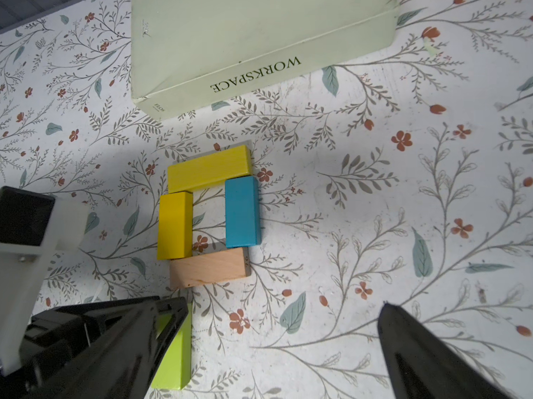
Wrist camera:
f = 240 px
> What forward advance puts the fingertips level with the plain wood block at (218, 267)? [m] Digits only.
0.096
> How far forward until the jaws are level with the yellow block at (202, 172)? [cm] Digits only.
15.7
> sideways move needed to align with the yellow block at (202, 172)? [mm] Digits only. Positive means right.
-72
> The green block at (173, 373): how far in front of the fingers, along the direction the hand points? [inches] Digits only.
1.9
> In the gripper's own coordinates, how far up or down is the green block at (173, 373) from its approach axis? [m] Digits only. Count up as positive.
-0.135
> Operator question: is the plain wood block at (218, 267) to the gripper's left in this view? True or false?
True
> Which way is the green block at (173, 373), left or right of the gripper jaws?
left
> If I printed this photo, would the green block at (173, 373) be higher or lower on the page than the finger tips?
Lower
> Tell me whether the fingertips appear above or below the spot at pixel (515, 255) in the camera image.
Below
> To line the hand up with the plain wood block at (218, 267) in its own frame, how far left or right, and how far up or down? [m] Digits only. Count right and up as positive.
[-0.048, -0.070]
